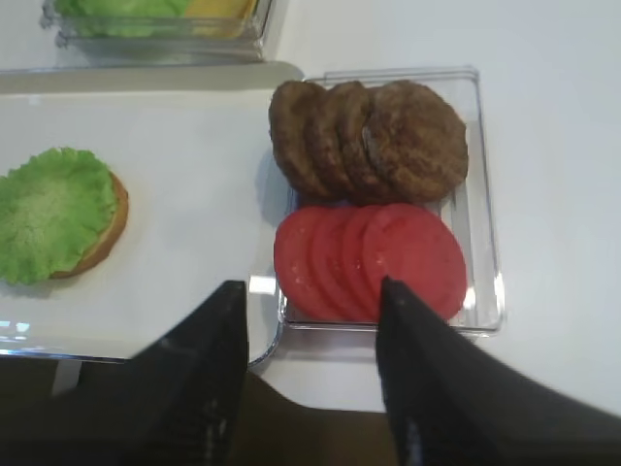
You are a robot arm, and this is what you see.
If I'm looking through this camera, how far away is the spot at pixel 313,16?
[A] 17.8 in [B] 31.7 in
[A]
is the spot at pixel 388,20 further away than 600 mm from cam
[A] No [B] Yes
[A]
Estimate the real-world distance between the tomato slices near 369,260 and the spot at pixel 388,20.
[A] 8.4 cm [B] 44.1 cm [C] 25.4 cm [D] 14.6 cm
[C]
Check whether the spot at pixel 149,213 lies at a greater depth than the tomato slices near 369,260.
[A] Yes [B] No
[A]
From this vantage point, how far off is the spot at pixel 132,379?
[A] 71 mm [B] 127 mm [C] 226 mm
[A]
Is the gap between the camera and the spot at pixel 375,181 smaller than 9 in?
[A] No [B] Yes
[A]
